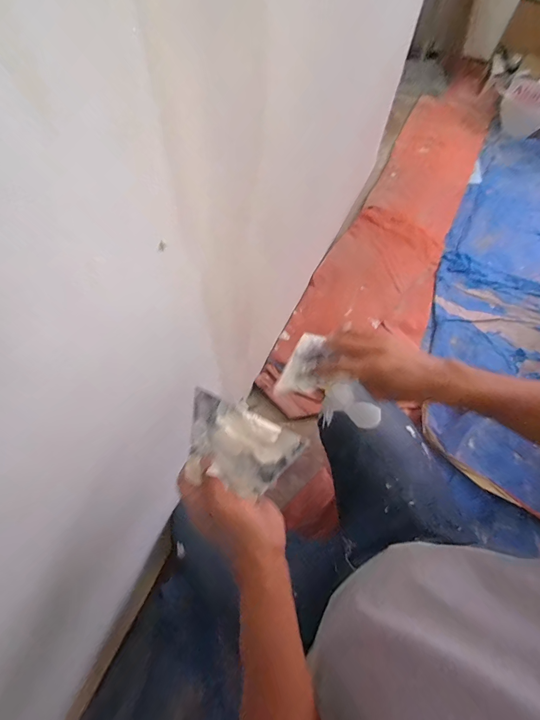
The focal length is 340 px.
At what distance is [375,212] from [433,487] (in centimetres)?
113.7

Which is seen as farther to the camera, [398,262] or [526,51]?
[526,51]

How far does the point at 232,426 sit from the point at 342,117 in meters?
1.699

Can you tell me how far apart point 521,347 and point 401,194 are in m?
0.727

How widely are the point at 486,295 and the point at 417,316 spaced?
10.94 inches

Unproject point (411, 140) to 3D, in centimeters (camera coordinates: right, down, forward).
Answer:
(64.4, -100.0, 156.3)

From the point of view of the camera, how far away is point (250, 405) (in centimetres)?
92.3

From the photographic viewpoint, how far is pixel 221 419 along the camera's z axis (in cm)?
37.6

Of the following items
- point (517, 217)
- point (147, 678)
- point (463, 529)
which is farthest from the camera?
point (517, 217)

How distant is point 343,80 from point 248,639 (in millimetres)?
1806

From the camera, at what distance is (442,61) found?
1.909 metres

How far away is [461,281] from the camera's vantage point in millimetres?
1201

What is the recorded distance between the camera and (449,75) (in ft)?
6.370

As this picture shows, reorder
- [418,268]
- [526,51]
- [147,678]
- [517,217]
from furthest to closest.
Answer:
1. [526,51]
2. [517,217]
3. [418,268]
4. [147,678]

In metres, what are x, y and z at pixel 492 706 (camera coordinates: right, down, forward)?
(0.149, 0.232, 0.230)

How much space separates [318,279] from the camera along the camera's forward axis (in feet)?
3.763

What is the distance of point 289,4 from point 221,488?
1.577 meters

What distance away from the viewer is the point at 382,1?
1.158m

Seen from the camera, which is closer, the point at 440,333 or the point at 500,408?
the point at 500,408

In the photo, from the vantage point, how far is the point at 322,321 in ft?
3.595

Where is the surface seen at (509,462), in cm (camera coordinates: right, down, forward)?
(61.9, 26.5, 88.7)

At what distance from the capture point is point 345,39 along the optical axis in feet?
4.203

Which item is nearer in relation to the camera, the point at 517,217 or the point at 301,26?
the point at 301,26
